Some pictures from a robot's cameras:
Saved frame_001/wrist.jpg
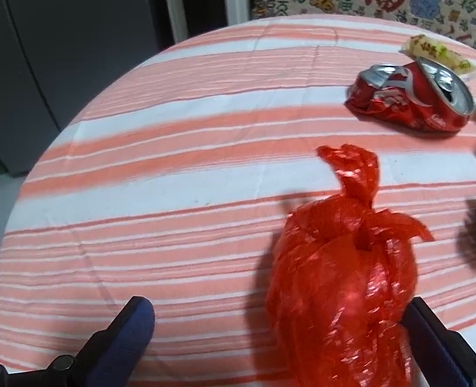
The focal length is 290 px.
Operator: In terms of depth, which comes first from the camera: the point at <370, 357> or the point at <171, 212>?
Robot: the point at <370, 357>
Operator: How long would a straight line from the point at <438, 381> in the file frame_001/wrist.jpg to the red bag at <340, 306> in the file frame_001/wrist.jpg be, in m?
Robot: 0.043 meters
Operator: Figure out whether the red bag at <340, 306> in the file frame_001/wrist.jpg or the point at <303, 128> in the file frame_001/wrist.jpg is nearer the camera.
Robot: the red bag at <340, 306> in the file frame_001/wrist.jpg
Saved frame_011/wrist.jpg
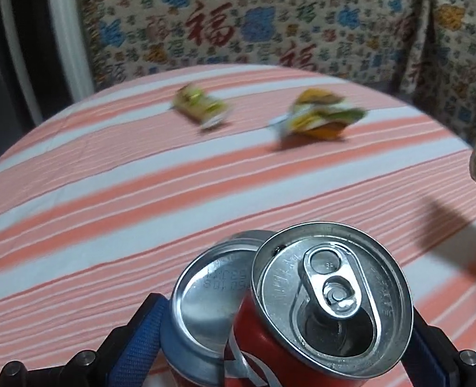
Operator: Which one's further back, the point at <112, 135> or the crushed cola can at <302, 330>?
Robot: the point at <112, 135>
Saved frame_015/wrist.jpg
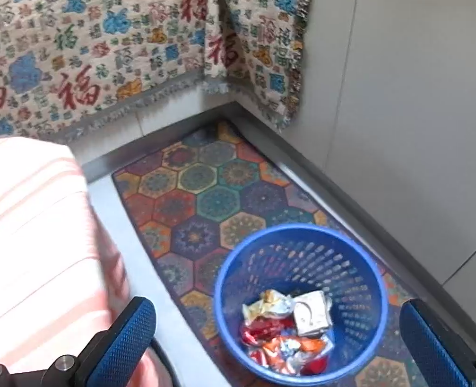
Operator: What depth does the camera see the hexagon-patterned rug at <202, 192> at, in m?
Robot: 0.864 meters
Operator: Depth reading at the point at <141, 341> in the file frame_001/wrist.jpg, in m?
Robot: 0.092 meters
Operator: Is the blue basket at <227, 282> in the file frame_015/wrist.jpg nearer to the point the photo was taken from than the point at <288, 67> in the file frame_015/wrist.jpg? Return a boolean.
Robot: true
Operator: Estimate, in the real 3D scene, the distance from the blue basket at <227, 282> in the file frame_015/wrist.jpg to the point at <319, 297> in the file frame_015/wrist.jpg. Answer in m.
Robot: 0.194 meters
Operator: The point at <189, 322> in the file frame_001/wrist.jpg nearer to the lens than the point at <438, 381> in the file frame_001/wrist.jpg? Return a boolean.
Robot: false
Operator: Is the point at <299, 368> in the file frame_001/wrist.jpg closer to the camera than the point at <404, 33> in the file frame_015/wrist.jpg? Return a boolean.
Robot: true
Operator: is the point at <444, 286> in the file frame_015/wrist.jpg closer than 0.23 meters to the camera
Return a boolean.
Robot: false
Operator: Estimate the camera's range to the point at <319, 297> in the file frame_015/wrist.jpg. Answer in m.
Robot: 0.496 meters
